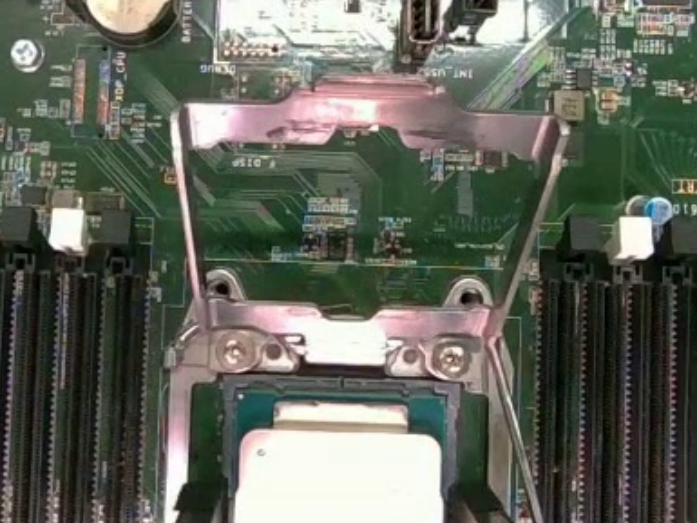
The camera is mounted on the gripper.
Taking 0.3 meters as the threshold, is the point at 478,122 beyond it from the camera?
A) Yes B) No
B) No
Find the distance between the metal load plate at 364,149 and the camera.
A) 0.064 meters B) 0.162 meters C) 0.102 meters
B) 0.162 meters
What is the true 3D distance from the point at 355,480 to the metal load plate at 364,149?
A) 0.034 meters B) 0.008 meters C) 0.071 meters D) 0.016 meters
C) 0.071 meters
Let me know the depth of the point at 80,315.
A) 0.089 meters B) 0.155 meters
B) 0.155 meters
